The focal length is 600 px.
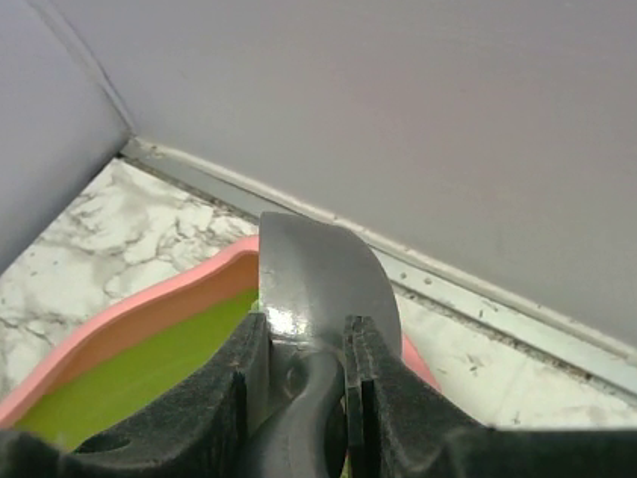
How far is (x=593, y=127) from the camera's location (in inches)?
10.90

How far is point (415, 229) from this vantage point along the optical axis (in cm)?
47.4

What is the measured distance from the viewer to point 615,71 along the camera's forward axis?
0.806 ft

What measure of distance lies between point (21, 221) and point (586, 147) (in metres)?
0.601

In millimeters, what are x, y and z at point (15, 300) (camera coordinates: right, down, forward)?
(-310, 63, 616)

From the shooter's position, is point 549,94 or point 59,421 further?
point 59,421

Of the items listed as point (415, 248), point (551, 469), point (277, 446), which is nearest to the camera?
point (551, 469)

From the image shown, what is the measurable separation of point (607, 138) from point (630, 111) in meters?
0.021

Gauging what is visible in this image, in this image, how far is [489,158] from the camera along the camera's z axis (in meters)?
0.346

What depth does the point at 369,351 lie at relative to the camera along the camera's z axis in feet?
0.381

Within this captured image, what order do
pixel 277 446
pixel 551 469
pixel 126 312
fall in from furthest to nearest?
pixel 126 312 > pixel 277 446 > pixel 551 469

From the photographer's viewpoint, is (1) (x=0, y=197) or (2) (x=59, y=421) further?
(1) (x=0, y=197)

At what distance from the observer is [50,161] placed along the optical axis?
67.3cm

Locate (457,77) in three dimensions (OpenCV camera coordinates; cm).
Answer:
(7.3, -8.4, 31.0)

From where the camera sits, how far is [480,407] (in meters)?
0.410

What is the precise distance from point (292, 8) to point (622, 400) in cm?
32.7

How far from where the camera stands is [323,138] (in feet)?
1.496

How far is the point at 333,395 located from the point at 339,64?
0.997 feet

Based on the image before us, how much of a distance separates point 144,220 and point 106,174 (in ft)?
0.336

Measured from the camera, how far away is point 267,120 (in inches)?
19.25

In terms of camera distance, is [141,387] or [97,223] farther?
[97,223]

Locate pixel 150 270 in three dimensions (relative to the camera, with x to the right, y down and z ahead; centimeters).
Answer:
(-16.2, 3.0, 58.2)

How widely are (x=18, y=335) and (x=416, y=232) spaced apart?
1.313ft
